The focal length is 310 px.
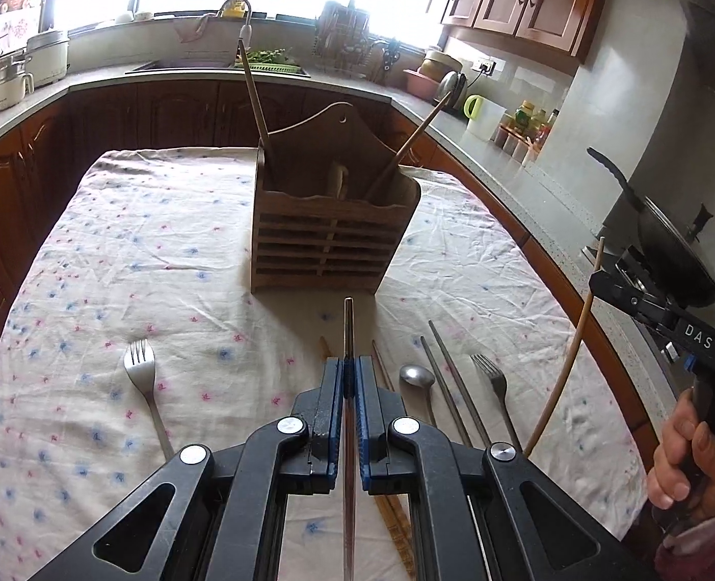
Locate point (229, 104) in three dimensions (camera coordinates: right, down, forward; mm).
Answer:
(-503, -739, 1014)

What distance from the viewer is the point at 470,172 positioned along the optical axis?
758 millimetres

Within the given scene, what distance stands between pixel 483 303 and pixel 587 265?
0.315 meters

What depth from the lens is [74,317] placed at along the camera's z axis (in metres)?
0.215

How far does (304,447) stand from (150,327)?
24.9 centimetres

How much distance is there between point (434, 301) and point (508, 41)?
130.1cm

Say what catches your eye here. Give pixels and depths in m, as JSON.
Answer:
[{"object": "spoon", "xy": [417, 377], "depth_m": 0.288}, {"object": "slatted wooden utensil holder", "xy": [333, 237], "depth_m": 0.288}]

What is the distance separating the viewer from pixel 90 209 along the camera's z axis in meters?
0.318

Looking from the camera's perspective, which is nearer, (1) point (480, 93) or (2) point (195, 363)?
(2) point (195, 363)

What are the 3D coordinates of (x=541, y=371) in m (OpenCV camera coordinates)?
(0.240, 0.105, 0.349)

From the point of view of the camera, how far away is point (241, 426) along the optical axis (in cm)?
21.5

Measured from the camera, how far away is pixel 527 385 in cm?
32.7

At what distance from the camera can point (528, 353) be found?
364 millimetres

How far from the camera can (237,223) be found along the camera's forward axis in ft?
1.239

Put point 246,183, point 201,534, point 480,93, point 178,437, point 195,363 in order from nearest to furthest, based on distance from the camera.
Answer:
point 201,534 → point 178,437 → point 195,363 → point 246,183 → point 480,93

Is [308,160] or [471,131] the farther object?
[471,131]

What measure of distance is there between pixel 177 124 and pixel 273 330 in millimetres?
1201

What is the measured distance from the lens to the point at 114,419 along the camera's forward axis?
17.7cm
